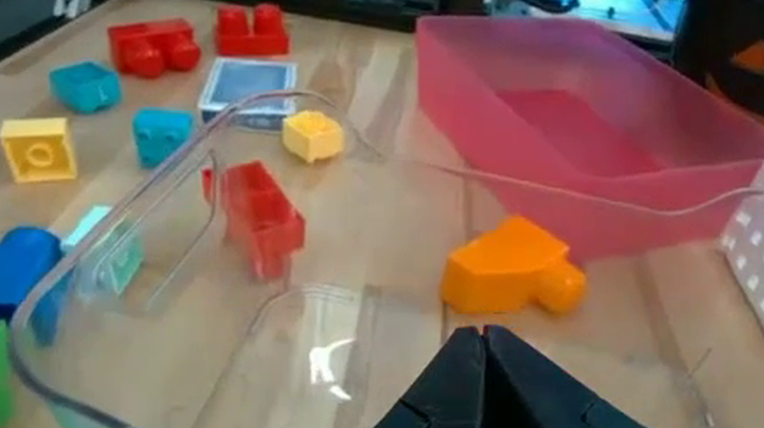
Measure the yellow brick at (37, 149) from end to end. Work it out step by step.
Real size ≈ 3.6 cm
Endpoints: (37, 120), (39, 182)
Size in the image = √((39 - 37)² + (182 - 120)²) = 62 px
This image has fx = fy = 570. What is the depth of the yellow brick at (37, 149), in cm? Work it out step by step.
Depth = focal length · real size / size in the image = 570 · 3.6 / 62 = 33.1 cm
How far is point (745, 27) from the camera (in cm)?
44.0
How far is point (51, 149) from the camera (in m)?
0.335
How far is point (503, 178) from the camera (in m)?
0.392
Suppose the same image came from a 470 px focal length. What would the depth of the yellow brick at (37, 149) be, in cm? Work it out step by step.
Depth = focal length · real size / size in the image = 470 · 3.6 / 62 = 27.3 cm
